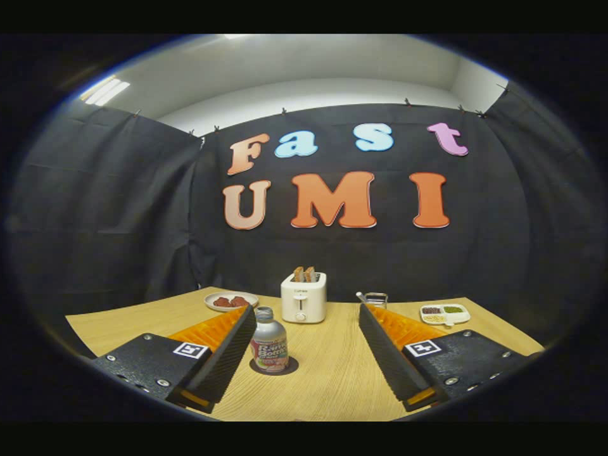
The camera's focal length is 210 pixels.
[request] From this vantage point, how far off is the white toaster near (303, 297)? Round it. Spell it out.
[reply] fifty-nine centimetres
[request] Range to the surface at (291, 353)? Round it. Spell it out.
[reply] forty-two centimetres
[request] Which is nearer to the camera, would you say: the plate near (230, 300) or the small silver bottle near (269, 342)?
[reply] the small silver bottle
[request] Give me the range from the camera to the divided white dish near (445, 313). Round it. Spell it out.
[reply] fifty-four centimetres
[request] In terms of distance from the camera, does the surface at (228, 184) exceed the dark round coaster near (292, 367)? Reply YES or NO.
[reply] YES
